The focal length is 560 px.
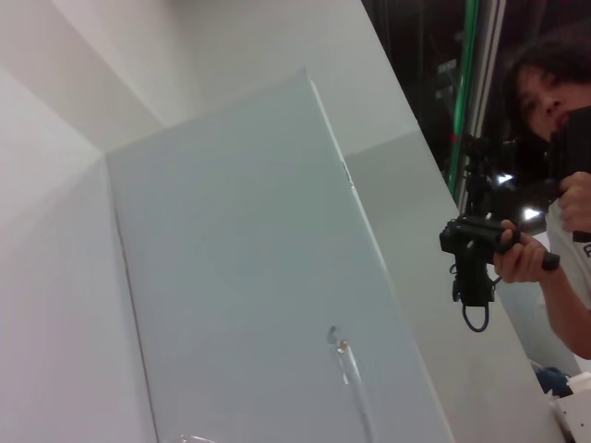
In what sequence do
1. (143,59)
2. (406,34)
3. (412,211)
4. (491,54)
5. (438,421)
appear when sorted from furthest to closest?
(406,34), (491,54), (412,211), (143,59), (438,421)

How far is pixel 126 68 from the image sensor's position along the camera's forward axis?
139.8 cm

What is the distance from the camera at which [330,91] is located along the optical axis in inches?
86.73

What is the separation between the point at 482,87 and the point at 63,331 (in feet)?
16.053

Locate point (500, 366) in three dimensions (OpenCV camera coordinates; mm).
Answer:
(654, 440, 1758)

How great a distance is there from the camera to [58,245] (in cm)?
75.0

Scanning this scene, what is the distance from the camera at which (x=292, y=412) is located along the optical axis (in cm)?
78.8

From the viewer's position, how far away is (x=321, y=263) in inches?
33.24

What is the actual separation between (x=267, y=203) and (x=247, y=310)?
0.173 metres

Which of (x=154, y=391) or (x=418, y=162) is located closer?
(x=154, y=391)

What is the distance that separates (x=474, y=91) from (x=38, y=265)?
4941 mm

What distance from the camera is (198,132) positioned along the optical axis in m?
0.967

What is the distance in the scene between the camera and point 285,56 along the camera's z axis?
2297mm

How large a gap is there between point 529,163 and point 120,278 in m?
0.941

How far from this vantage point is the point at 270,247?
870 mm

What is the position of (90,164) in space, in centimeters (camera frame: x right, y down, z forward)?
(-32.8, -10.0, 93.4)

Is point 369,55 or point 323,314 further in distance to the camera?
point 369,55
